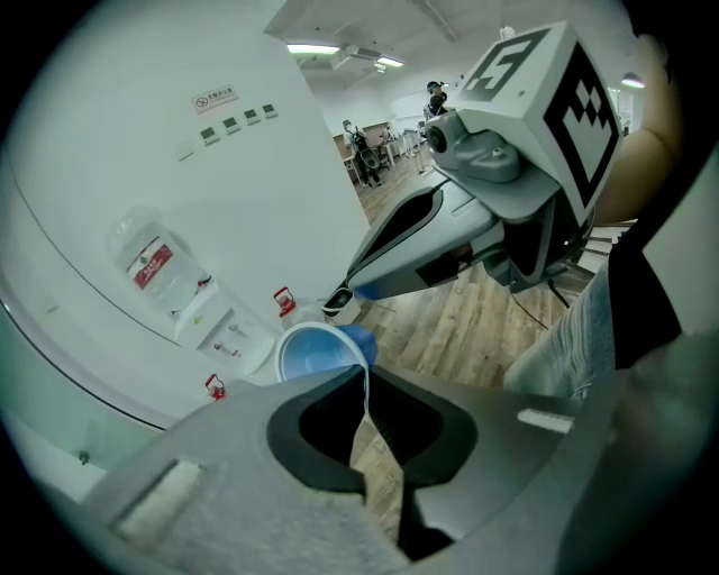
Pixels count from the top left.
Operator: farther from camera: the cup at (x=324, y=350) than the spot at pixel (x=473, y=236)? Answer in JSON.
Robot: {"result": true}
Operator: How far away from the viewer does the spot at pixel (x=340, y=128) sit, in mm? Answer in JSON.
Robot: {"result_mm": 3662}
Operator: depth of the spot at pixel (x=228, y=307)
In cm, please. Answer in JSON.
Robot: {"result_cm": 59.9}
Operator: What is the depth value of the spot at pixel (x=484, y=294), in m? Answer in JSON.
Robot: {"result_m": 1.003}
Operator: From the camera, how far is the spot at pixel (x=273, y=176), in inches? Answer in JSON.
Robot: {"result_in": 33.0}
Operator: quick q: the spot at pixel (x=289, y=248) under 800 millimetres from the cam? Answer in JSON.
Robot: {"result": false}
